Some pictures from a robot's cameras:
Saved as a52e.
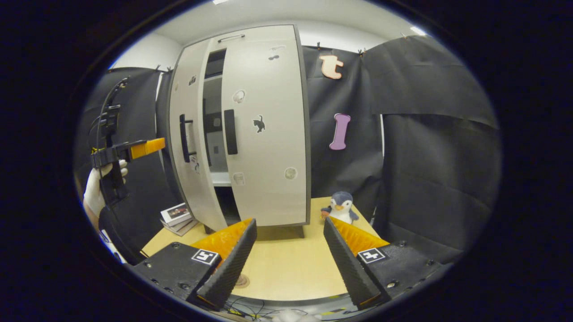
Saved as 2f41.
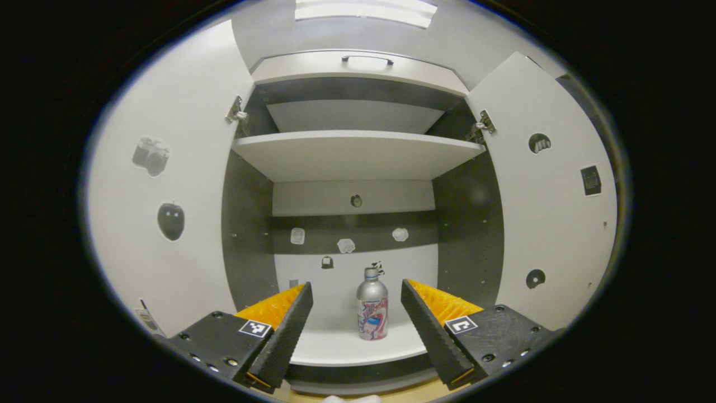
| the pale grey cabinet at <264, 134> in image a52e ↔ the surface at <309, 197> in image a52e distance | 296 mm |
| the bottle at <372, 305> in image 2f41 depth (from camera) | 282 mm |
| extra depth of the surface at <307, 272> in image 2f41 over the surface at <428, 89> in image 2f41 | 156 mm |
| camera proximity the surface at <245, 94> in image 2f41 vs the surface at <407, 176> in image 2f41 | the surface at <245, 94> in image 2f41 |
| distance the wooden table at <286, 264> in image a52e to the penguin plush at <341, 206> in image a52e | 364 mm |
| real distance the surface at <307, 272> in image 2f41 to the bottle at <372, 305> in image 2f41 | 222 mm |
